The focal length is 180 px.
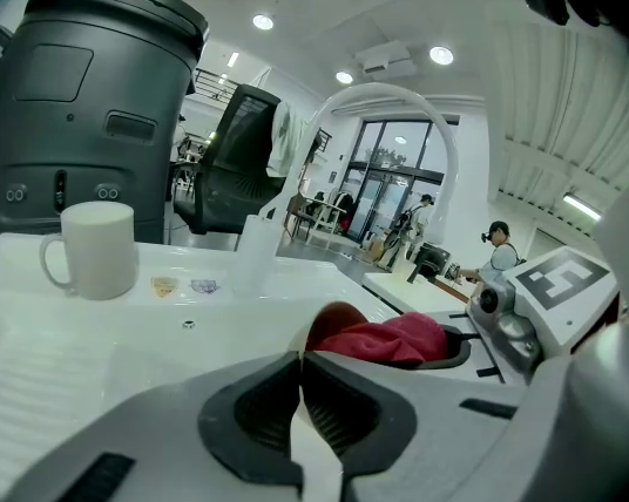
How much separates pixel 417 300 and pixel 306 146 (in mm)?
589

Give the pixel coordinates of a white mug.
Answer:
(95, 248)

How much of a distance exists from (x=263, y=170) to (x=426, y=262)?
0.88 m

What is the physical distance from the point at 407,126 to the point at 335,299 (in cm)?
658.3

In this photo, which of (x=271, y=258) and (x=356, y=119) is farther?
(x=356, y=119)

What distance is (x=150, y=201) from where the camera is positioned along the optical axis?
1.184 ft

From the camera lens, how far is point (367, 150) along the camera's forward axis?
5560 millimetres

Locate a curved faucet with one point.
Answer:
(387,87)

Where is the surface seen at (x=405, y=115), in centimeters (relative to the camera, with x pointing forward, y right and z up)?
(453.5, 283.6, 417.0)

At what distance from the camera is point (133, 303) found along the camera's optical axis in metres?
0.14

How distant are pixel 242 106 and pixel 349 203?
5.05 m

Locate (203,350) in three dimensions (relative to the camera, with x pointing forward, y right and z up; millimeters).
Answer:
(204, -160, -143)

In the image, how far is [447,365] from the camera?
0.295 feet

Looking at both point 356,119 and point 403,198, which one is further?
point 356,119

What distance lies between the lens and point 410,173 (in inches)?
183.74

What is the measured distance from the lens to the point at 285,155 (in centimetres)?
65.3

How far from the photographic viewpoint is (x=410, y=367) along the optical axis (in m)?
0.09

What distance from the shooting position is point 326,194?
5869 mm

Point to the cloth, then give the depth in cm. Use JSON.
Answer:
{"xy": [389, 340], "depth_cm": 11.5}

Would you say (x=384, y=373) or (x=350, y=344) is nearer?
(x=384, y=373)
